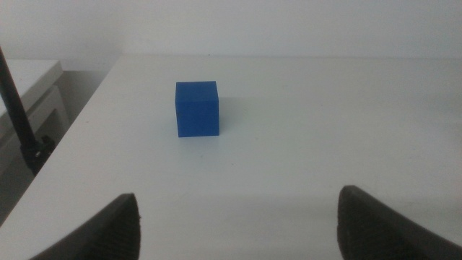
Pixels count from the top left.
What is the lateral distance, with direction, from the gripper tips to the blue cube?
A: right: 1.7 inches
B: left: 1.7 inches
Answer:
B
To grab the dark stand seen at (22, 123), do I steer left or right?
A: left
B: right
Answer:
A
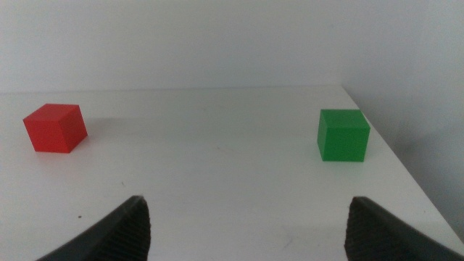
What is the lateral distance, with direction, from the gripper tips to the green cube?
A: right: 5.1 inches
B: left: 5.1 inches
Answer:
A
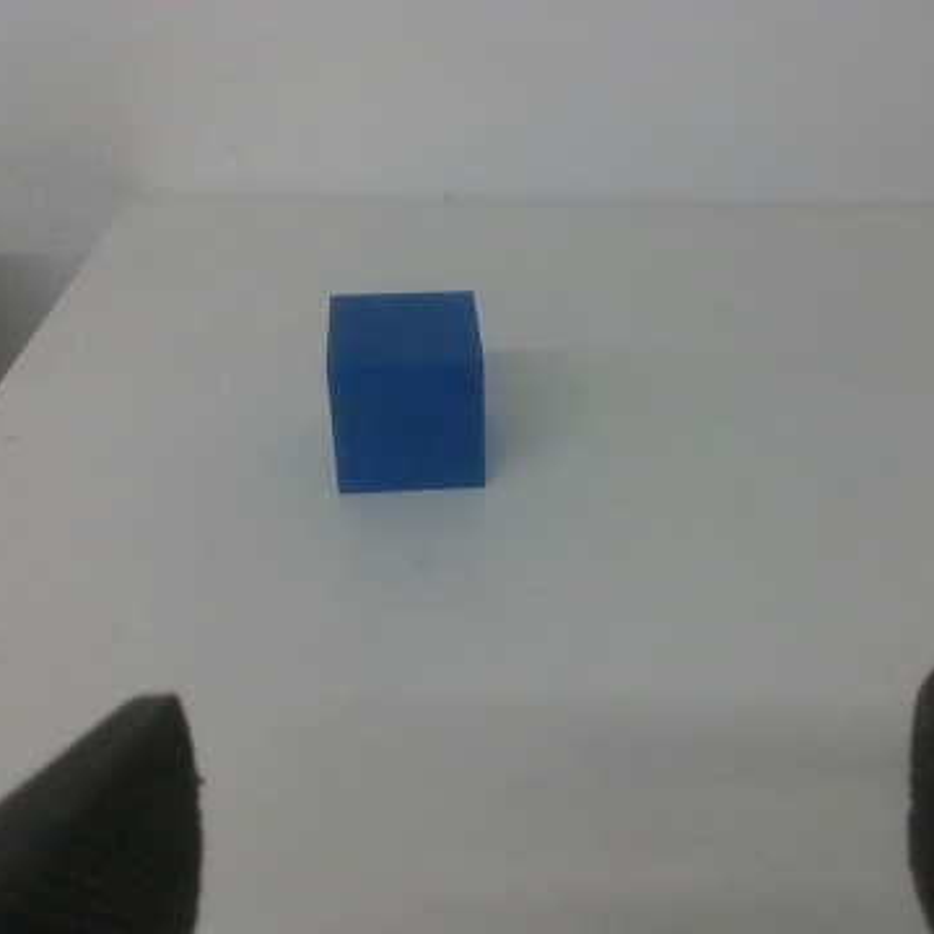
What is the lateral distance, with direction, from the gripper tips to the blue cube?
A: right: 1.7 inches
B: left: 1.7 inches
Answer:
B
